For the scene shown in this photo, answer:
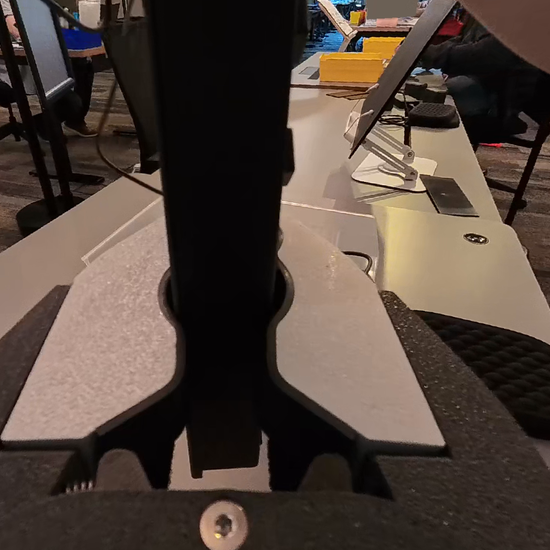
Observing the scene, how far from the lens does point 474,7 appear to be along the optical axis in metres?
0.283

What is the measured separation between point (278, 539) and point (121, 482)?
0.074ft

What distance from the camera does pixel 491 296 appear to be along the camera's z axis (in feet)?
1.855

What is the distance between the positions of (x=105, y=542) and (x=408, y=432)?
4.6 cm

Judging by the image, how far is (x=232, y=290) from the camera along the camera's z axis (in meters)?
0.082

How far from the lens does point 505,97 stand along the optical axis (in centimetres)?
188.8

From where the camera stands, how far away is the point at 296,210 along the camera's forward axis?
539mm

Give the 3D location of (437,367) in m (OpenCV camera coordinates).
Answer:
(0.029, 0.017, 0.081)

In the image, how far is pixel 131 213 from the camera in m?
0.710

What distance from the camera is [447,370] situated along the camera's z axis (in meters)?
0.081

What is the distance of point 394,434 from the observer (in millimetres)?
69

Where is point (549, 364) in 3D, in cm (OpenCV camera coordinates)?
(26.9, 8.6, 44.8)

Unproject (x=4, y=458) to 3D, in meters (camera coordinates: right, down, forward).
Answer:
(-0.040, 0.027, 0.058)

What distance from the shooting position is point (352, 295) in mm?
96
